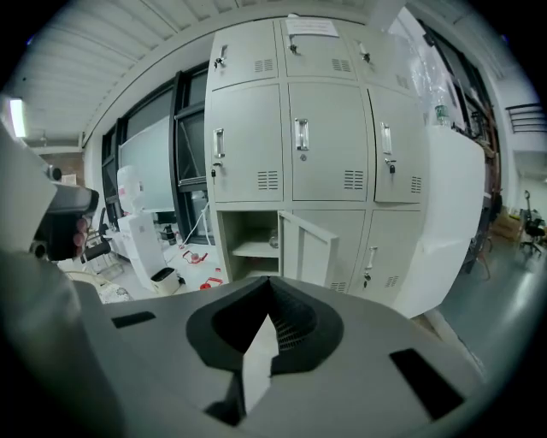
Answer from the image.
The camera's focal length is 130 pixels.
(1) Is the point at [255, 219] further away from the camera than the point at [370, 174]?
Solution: yes
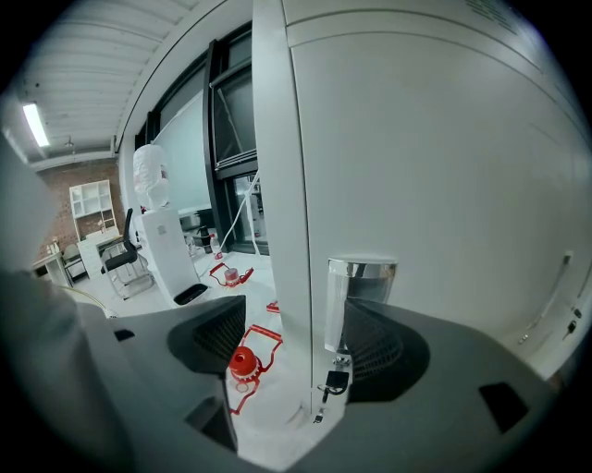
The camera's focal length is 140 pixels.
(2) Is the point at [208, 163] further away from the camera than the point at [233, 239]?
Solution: no
